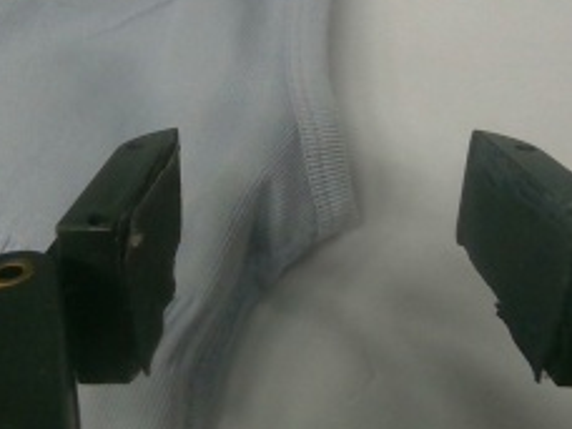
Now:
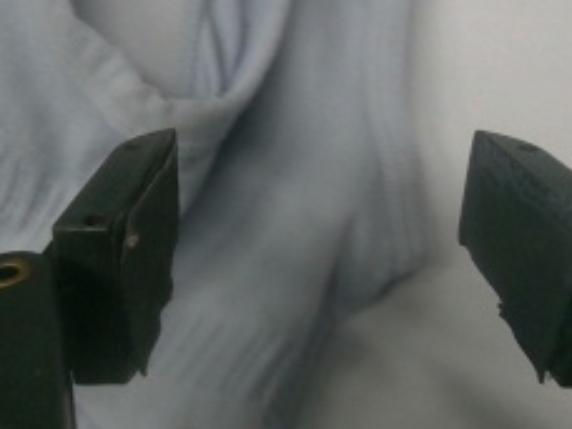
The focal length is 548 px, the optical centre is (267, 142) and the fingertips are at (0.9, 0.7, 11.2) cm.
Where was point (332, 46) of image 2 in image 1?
[253, 18]
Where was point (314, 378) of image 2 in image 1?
[241, 343]
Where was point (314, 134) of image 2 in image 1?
[231, 102]
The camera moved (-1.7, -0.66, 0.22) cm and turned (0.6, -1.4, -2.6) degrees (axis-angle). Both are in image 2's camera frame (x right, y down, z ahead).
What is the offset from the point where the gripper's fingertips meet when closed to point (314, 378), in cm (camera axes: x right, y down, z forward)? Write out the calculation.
In image 1: (241, 343)
Lens distortion: small
Corrected for the turn = (241, 343) rotated by (-0.6, 1.4, 2.6) degrees = (245, 348)
Shift in x = 245 - 314 = -69 px
Pixels from centre = 245 - 267 = -22 px
Depth = (focal length * move right - pixels from centre * move ahead) / shift = (548 * (-1.7) - (-22) * 0.22) / (-69) = (-931.6 - (-4.84)) / (-69) = -926.76 / (-69) = 13.4 cm
Right of the camera = (x - centre x) * depth / focal length = (314 - 267) * 13.4 / 548 = 1.1 cm
Down from the camera = (y - centre y) * depth / focal length = (378 - 142) * 13.4 / 548 = 5.8 cm
From the fingertips = (right, down, depth) - fingertips = (1.1, 5.8, 13.4) - (0.9, 0.7, 11.2) = (0.2, 5.1, 2.2) cm
Between the fingers? no
